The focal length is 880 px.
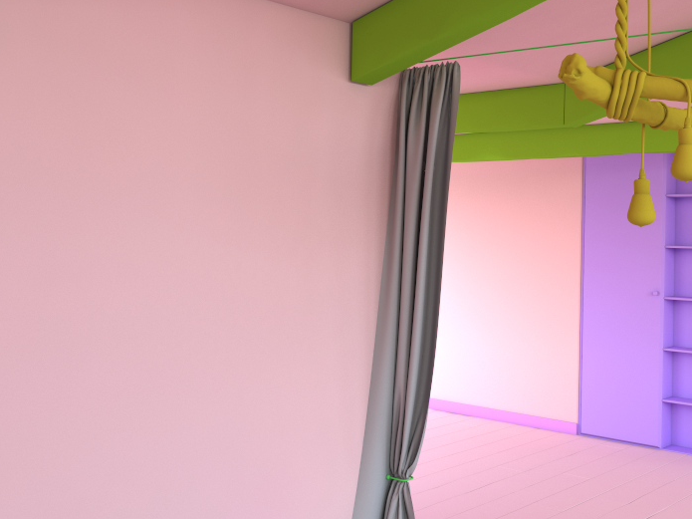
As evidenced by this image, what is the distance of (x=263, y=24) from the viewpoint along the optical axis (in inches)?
147

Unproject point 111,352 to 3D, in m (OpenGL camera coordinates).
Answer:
(-0.86, -0.34, -3.25)

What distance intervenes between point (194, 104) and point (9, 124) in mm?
773

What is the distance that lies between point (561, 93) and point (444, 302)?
4.42 m

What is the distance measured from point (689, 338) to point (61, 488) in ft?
21.4

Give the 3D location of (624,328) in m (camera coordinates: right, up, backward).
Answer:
(2.63, -0.65, -8.30)

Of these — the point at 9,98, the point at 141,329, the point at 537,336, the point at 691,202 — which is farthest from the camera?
the point at 537,336

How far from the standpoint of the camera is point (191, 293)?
3.51 meters

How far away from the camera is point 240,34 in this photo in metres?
3.64

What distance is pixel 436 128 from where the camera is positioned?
4135 millimetres

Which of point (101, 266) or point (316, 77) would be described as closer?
point (101, 266)

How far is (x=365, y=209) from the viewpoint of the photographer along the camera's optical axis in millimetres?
4258

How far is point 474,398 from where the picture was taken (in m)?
9.50

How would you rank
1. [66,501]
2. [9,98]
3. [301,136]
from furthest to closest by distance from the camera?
1. [301,136]
2. [66,501]
3. [9,98]

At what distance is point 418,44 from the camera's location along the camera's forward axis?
3.84 m

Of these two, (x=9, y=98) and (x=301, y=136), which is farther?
(x=301, y=136)

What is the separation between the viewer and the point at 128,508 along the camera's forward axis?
10.9 ft

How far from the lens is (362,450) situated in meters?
4.30

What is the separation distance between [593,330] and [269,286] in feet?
17.9

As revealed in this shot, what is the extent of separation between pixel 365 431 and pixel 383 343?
436 mm

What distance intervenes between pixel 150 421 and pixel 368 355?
1.26 meters

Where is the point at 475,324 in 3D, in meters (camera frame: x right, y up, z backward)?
(1.39, -0.69, -9.48)

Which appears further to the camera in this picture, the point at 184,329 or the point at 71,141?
the point at 184,329
